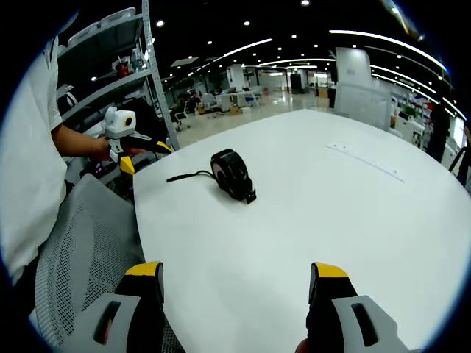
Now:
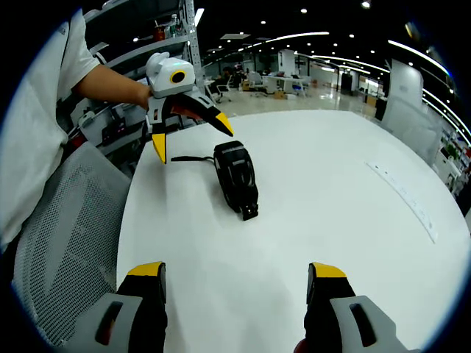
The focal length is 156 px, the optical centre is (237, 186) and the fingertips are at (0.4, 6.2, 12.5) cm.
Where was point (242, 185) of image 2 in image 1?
[240, 178]
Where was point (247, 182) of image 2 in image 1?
[243, 176]
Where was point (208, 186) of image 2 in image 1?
[209, 190]
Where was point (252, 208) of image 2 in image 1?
[251, 193]
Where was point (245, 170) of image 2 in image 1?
[241, 166]
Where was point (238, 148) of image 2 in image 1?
[230, 152]
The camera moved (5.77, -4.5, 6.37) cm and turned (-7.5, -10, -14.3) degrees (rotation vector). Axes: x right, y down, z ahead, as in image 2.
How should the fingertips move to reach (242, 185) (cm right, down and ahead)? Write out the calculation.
In image 1: (240, 178)
Lens distortion: small
With the camera's turn undone = (240, 178) rotated by (7.5, 10, 14.3) degrees = (272, 162)
Parallax in x = 272 - 242 = 30 px
Pixels from centre = 272 - 237 = 35 px
Depth = (focal length * move right - pixels from centre * move ahead) / parallax = (156 * 5.77 - 35 * 6.37) / 30 = (900.12 - 222.95) / 30 = 677.17 / 30 = 22.6 cm
Right of the camera = (x - centre x) * depth / focal length = (242 - 237) * 22.6 / 156 = 0.7 cm
Down from the camera = (y - centre y) * depth / focal length = (185 - 186) * 22.6 / 156 = -0.1 cm
From the fingertips = (right, down, depth) - fingertips = (0.7, -0.1, 22.6) - (0.4, 6.2, 12.5) = (0.3, -6.3, 10.1) cm
Is that point where the fingertips would close? no
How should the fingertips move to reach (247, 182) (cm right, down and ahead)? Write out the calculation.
In image 1: (243, 176)
Lens distortion: small
With the camera's turn undone = (243, 176) rotated by (7.5, 10, 14.3) degrees = (276, 160)
Parallax in x = 276 - 247 = 29 px
Pixels from centre = 276 - 237 = 39 px
Depth = (focal length * move right - pixels from centre * move ahead) / parallax = (156 * 5.77 - 39 * 6.37) / 29 = (900.12 - 248.43) / 29 = 651.69 / 29 = 22.5 cm
Right of the camera = (x - centre x) * depth / focal length = (247 - 237) * 22.5 / 156 = 1.4 cm
Down from the camera = (y - centre y) * depth / focal length = (182 - 186) * 22.5 / 156 = -0.6 cm
From the fingertips = (right, down, depth) - fingertips = (1.4, -0.6, 22.5) - (0.4, 6.2, 12.5) = (1.0, -6.8, 10.0) cm
Is that point where the fingertips would close? no
